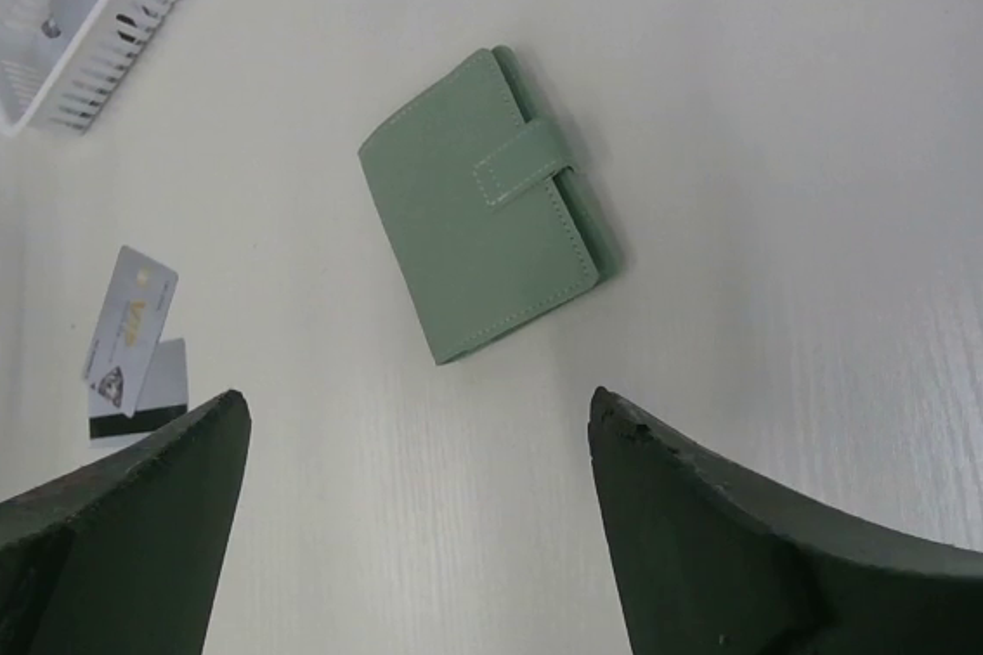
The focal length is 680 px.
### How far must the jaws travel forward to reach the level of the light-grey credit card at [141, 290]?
Ignoring sideways offset, the light-grey credit card at [141, 290] is ahead of the fingertips along the gripper's axis by 0.18 meters.

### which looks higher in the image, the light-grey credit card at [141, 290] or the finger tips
In the image, the light-grey credit card at [141, 290] appears higher than the finger tips.

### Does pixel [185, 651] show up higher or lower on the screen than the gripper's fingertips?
In the photo, pixel [185, 651] appears lower than the gripper's fingertips.

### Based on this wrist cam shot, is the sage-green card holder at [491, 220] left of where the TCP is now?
no

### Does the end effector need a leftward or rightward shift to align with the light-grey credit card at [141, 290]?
The lateral correction needed for the light-grey credit card at [141, 290] is to the left.

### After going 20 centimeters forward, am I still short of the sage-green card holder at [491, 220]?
no

